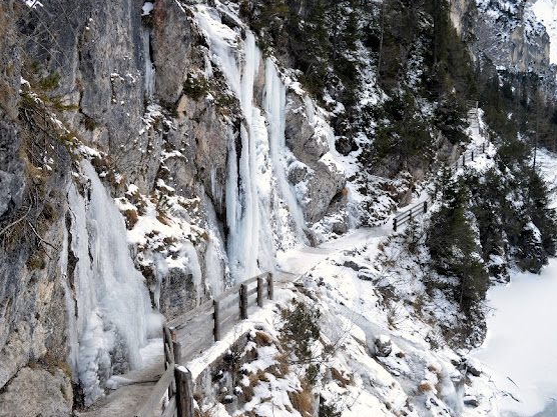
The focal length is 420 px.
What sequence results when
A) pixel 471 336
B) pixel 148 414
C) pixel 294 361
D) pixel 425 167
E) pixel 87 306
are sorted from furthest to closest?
pixel 425 167 → pixel 471 336 → pixel 294 361 → pixel 87 306 → pixel 148 414

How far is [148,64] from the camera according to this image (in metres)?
10.5

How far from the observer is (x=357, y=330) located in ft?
40.0

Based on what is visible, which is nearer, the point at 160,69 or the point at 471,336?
the point at 160,69

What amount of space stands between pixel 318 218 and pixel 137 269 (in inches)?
482

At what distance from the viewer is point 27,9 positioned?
5.93 m

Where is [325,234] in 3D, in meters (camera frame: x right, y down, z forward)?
(2.11, 1.18, 19.16)

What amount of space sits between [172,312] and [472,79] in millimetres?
36792

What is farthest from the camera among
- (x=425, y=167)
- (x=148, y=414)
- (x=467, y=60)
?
(x=467, y=60)

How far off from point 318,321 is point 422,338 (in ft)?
17.5

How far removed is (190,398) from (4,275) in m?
2.42

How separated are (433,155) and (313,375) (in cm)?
2189

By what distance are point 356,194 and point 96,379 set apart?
704 inches

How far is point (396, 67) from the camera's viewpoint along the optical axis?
2876 centimetres

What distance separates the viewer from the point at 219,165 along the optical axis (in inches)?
473

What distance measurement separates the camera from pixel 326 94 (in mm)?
24610

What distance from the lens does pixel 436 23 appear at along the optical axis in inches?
1266

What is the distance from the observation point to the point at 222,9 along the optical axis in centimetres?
1513

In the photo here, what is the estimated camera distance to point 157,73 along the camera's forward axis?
35.1 feet

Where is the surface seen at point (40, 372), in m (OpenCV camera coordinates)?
(-2.39, 1.65, 4.33)

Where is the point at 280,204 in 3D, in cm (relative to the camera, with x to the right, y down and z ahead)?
(7, -16, 1730)

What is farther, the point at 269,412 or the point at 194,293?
the point at 194,293

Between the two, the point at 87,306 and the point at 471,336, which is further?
the point at 471,336
